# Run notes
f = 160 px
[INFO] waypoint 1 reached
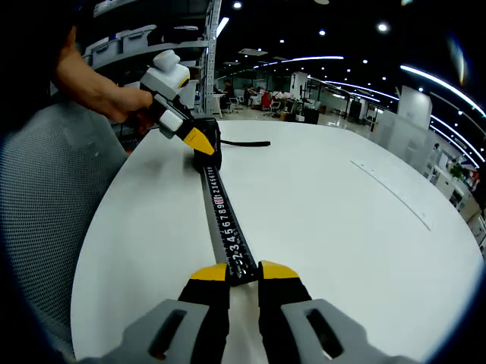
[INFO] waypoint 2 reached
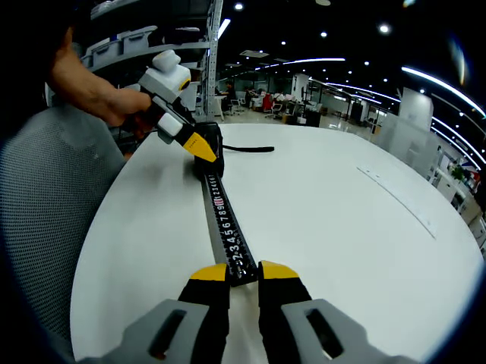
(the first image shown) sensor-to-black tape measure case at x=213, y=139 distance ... 25.0 cm
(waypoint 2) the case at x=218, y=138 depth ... 23.8 cm
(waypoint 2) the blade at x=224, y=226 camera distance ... 15.3 cm
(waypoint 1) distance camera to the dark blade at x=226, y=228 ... 15.2 cm
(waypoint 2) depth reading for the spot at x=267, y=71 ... 508.1 cm
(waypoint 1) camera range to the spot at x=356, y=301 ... 9.8 cm
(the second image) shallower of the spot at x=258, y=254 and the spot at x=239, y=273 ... the spot at x=239, y=273
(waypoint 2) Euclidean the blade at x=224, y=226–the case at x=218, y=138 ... 14.5 cm
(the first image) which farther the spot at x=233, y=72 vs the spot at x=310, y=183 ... the spot at x=233, y=72
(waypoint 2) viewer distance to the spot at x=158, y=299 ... 9.8 cm
